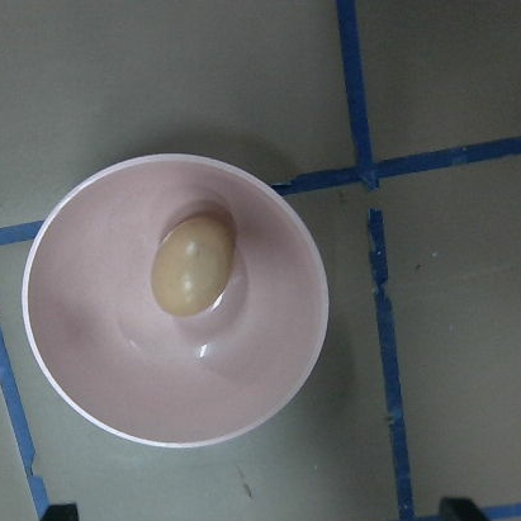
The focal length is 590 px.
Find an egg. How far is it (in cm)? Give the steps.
Pixel: (193, 265)
Opposite edges: (176, 314), (209, 216)
Size in pixels = √((209 − 176)² + (314 − 216)²) = 103 px
Physical size ≈ 5.3 cm
Distance from the camera = focal length × physical size ÷ size in pixels = 590 × 5.3 ÷ 103 = 30.4 cm
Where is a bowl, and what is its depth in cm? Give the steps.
Pixel: (161, 379)
Opposite edges: (68, 193), (282, 408)
Size in pixels = √((282 − 68)² + (408 − 193)²) = 303 px
Physical size ≈ 14.6 cm
Distance from the camera = focal length × physical size ÷ size in pixels = 590 × 14.6 ÷ 303 = 28.4 cm
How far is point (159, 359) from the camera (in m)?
0.324
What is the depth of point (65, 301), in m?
0.277
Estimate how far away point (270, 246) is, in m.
0.308
